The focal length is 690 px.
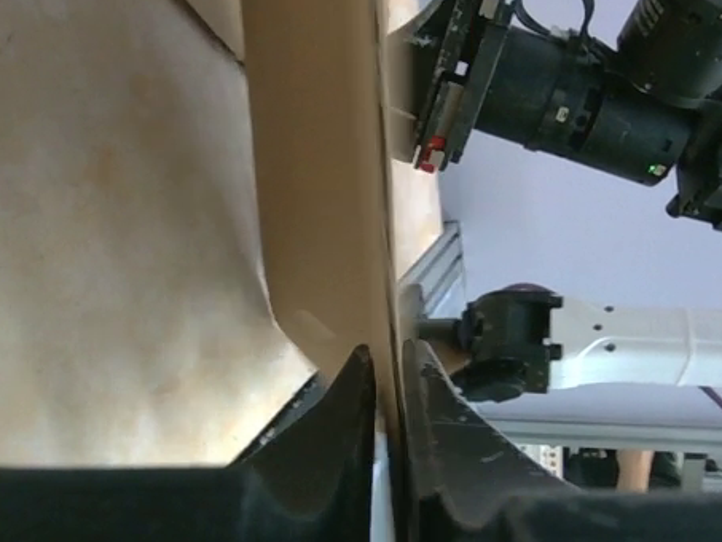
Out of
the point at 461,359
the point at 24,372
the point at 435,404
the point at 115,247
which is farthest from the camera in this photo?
the point at 461,359

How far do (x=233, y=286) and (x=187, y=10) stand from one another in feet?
0.495

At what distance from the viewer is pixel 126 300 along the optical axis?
317 millimetres

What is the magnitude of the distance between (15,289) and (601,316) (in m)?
0.432

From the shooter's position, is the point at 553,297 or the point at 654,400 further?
the point at 654,400

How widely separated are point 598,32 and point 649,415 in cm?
49.2

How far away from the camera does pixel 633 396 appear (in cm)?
89.2

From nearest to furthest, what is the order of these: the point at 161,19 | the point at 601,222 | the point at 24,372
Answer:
1. the point at 24,372
2. the point at 161,19
3. the point at 601,222

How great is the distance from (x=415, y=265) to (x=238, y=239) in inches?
13.76

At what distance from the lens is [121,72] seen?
317 millimetres

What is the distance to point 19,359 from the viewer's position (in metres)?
0.262

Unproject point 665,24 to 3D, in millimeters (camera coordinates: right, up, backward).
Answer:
(132, 107, -291)

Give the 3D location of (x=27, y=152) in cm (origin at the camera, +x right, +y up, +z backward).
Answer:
(-12.7, 4.5, -26.7)

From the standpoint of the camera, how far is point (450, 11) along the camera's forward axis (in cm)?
33.1

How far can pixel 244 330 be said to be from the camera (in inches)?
16.20

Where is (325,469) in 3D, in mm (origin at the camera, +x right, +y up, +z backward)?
(-4, -23, -81)

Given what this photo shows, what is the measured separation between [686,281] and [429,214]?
33.6 centimetres

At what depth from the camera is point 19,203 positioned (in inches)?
10.36

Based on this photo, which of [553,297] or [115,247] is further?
[553,297]

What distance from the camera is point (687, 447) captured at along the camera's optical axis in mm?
883

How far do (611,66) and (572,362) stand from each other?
27.2 centimetres

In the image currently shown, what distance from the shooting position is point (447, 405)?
0.105 m

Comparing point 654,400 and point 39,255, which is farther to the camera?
point 654,400
